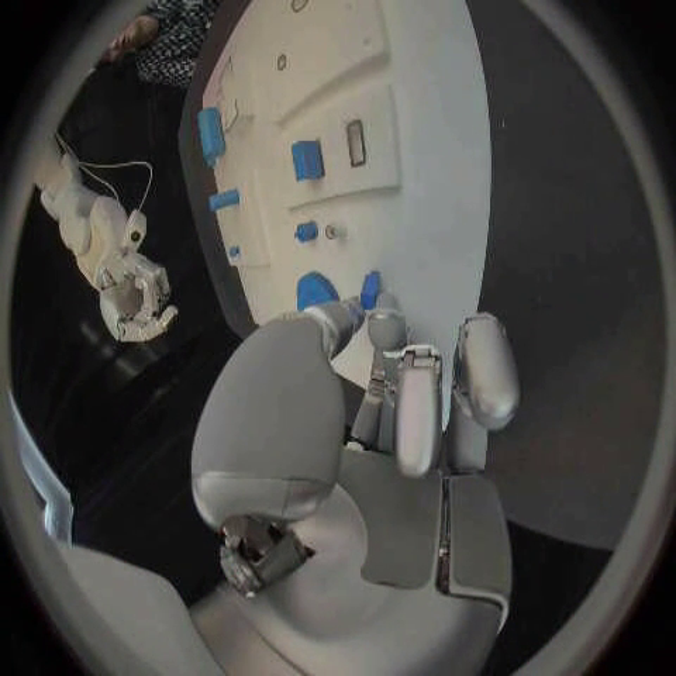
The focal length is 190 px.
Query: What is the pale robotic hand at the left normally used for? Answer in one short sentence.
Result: It is used for gripping and moving objects.
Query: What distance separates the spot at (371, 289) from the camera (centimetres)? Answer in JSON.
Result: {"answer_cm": 12.7}
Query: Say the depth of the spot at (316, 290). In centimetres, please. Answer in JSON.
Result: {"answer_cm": 17.7}
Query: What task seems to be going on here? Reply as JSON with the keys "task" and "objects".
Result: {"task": "handling or sorting small parts on a table", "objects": "blue pieces"}
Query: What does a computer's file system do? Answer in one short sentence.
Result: It organises how files are stored and found on a storage drive.
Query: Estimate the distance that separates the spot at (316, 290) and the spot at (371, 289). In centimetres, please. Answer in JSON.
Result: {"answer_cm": 6.7}
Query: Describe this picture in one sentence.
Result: A wide, round fisheye view shows grey robot parts in front of a pale table with several blue pieces on it, with a white robotic arm and hand off to the left against a dark floor.
